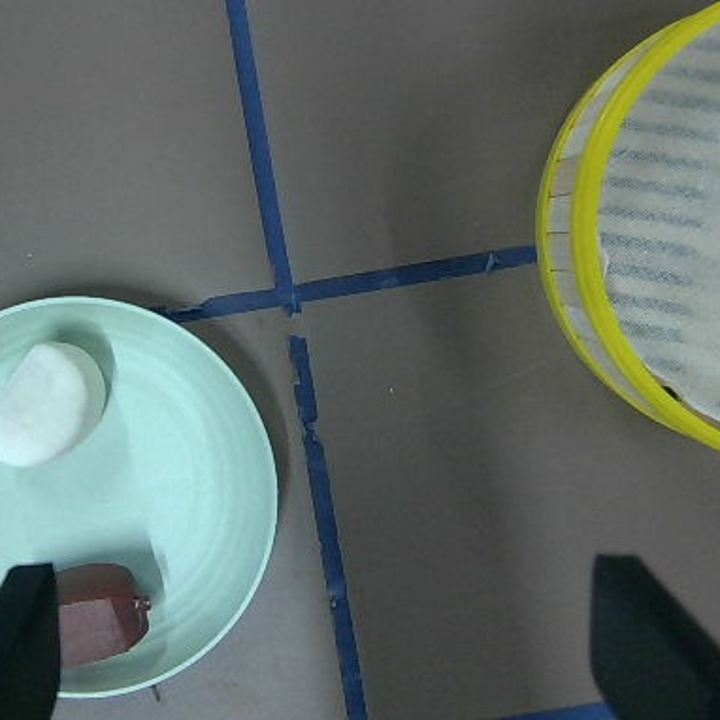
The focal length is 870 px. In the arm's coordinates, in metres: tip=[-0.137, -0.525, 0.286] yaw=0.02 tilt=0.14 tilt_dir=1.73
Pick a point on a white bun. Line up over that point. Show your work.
White bun: pixel (42, 402)
Where the gripper would land: (291, 395)
Gap right in the image ≈ -0.120 m
Gap up in the image ≈ 0.003 m
Image right, in the arm's axes = (cos(yaw), sin(yaw)) = (cos(0.02), sin(0.02)) = (1.000, 0.020)
Image up, in the arm's axes = (-sin(yaw), cos(yaw)) = (-0.020, 1.000)
Move = gap right · image right + gap up · image up = -0.120 · (1.000, 0.020) + 0.003 · (-0.020, 1.000) = (-0.120, 0.001) m
New position = tip + move = (-0.137, -0.525) + (-0.120, 0.001) = (-0.257, -0.524) m
Distance to move = √((-0.120)² + 0.001²) = 0.120 m
Lined up before moving (within 0.02 m)? 0.120 ≥ 0.02, so no
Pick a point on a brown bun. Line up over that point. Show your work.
Brown bun: pixel (97, 622)
Where the gripper would land: (291, 395)
Gap right in the image ≈ -0.096 m
Gap up in the image ≈ -0.102 m
Image right, in the arm's axes = (cos(yaw), sin(yaw)) = (cos(0.02), sin(0.02)) = (1.000, 0.020)
Image up, in the arm's axes = (-sin(yaw), cos(yaw)) = (-0.020, 1.000)
Move = gap right · image right + gap up · image up = -0.096 · (1.000, 0.020) + (-0.102) · (-0.020, 1.000) = (-0.094, -0.104) m
New position = tip + move = (-0.137, -0.525) + (-0.094, -0.104) = (-0.231, -0.629) m
Distance to move = √((-0.094)² + (-0.104)²) = 0.140 m
Lined up before moving (within 0.02 m)? 0.140 ≥ 0.02, so no
